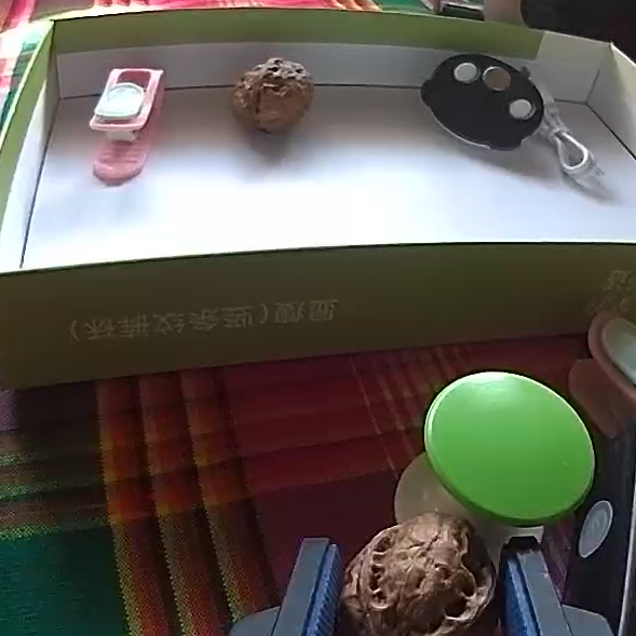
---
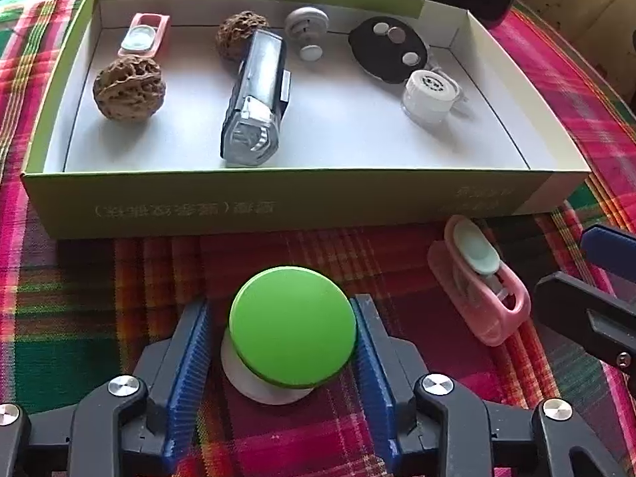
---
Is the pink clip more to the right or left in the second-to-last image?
Left.

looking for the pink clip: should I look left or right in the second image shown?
Right.

